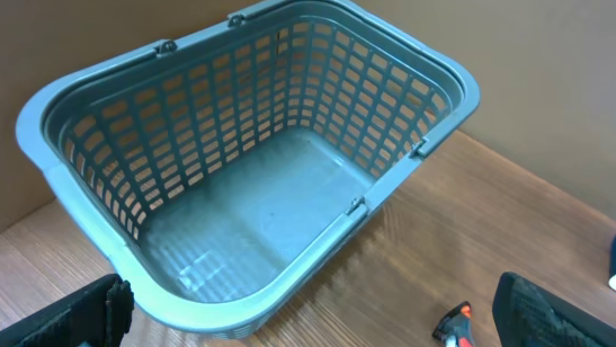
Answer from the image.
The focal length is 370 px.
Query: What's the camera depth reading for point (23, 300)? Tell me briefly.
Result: 492 millimeters, roughly.
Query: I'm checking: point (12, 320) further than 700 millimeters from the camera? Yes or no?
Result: no
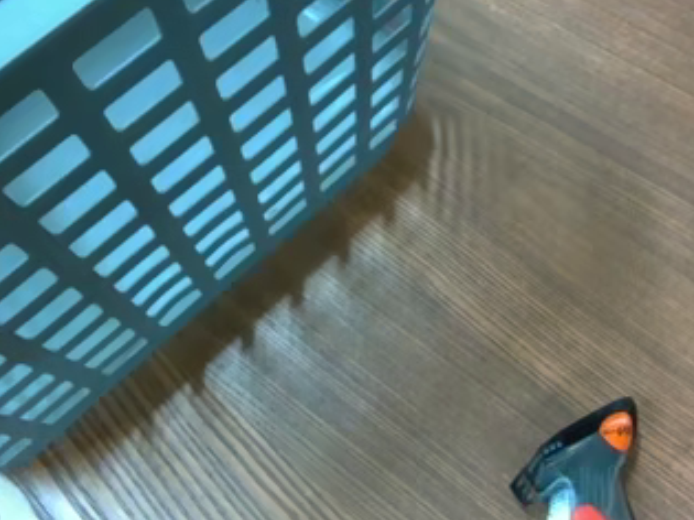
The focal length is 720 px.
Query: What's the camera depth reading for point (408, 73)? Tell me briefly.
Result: 356 millimeters, roughly.
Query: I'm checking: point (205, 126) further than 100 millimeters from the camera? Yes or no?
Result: yes
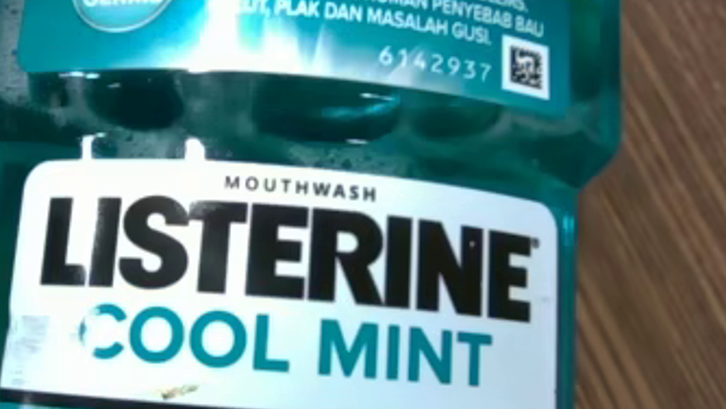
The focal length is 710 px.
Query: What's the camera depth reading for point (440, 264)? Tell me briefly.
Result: 70 millimeters, roughly.
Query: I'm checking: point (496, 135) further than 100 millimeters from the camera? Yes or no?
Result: no
